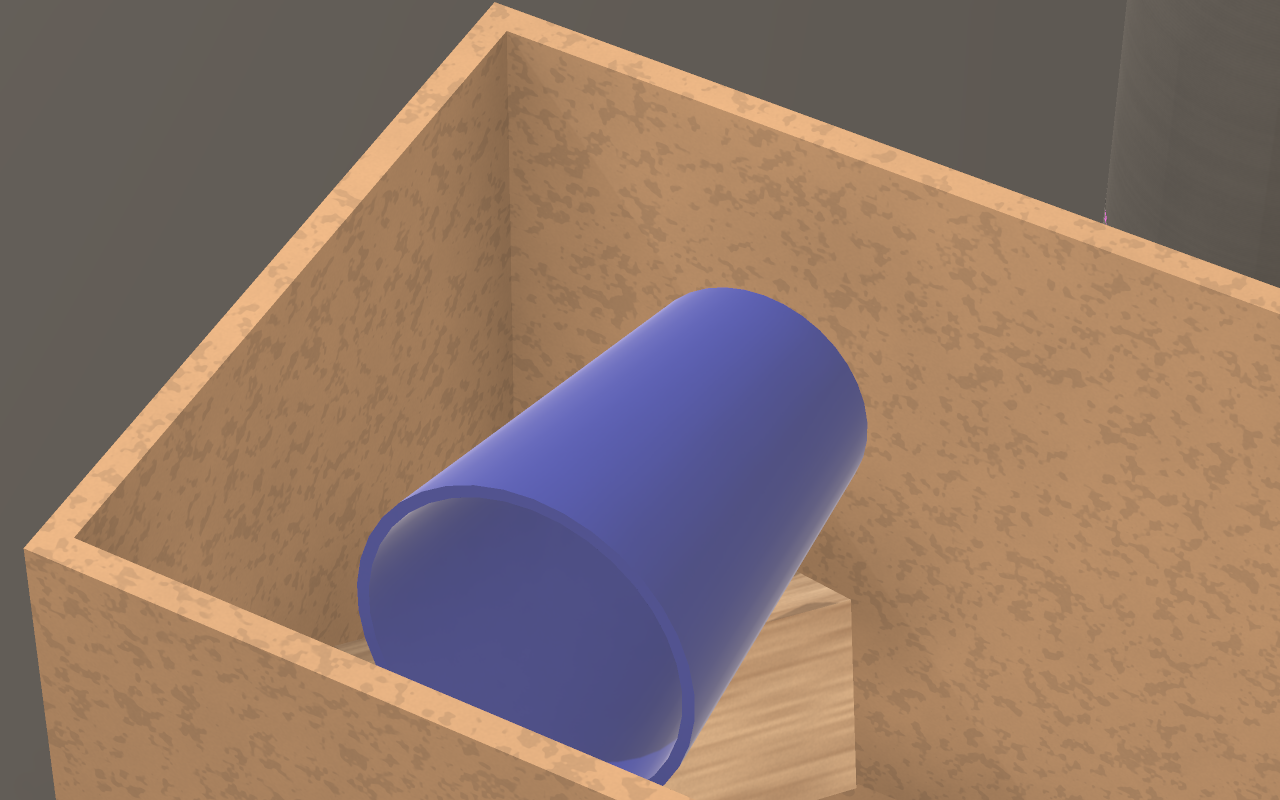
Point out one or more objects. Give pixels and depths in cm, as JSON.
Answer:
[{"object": "cup", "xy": [657, 487], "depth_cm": 100.5}]

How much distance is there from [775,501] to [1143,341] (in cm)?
10.0

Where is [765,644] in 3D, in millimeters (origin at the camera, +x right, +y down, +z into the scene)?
(30, 58, 1126)

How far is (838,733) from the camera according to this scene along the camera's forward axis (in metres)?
1.15

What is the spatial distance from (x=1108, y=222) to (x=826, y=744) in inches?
5.73

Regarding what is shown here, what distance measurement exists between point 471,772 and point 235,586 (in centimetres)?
13.4

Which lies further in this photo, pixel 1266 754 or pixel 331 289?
pixel 1266 754

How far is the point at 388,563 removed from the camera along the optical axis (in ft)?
3.38

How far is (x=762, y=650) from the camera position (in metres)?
1.13

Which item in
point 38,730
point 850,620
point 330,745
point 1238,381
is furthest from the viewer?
point 38,730

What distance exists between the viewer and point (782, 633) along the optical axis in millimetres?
1128

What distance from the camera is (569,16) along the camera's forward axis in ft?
4.75

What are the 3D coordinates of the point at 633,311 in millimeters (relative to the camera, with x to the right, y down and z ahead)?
(-2, -22, 1153)

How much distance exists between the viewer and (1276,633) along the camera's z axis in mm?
1114

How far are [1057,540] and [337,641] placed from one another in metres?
0.18

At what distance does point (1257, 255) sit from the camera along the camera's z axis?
111.5 cm

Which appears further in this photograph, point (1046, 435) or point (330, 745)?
point (1046, 435)

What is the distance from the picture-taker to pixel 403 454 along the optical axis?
1145 millimetres
